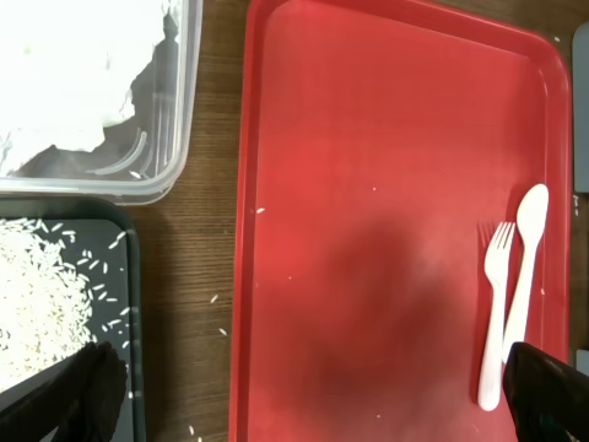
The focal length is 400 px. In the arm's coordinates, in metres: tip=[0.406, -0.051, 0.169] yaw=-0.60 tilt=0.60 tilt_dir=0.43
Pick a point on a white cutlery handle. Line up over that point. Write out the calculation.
White cutlery handle: at (490, 384)
Going straight down, the gripper lands at: (222, 284)
Gap right in the image ≈ 0.219 m
Gap up in the image ≈ -0.089 m
Image right, in the arm's axes = (cos(yaw), sin(yaw)) = (cos(-0.60), sin(-0.60)) = (0.825, -0.565)
Image up, in the arm's axes = (-sin(yaw), cos(yaw)) = (0.565, 0.825)
Move = gap right * image right + gap up * image up = 0.219 * (0.825, -0.565) + (-0.089) * (0.565, 0.825) = (0.130, -0.197) m
Goal = tip + move = (0.406, -0.051) + (0.130, -0.197) = (0.536, -0.248) m
Distance to move = sqrt(0.130^2 + (-0.197)^2) = 0.236 m
Lined up before the move (within 0.02 m)? 0.236 >= 0.02, so no
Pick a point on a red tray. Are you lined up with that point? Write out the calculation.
Red tray: at (405, 130)
Going straight down, the gripper lands at: (222, 284)
Gap right in the image ≈ 0.139 m
Gap up in the image ≈ 0.117 m
Image right, in the arm's axes = (cos(yaw), sin(yaw)) = (cos(-0.60), sin(-0.60)) = (0.825, -0.565)
Image up, in the arm's axes = (-sin(yaw), cos(yaw)) = (0.565, 0.825)
Move = gap right * image right + gap up * image up = 0.139 * (0.825, -0.565) + 0.117 * (0.565, 0.825) = (0.181, 0.018) m
Goal = tip + move = (0.406, -0.051) + (0.181, 0.018) = (0.587, -0.033) m
Distance to move = sqrt(0.181^2 + 0.018^2) = 0.182 m
Lined up (within 0.02 m)? 0.182 >= 0.02, so no
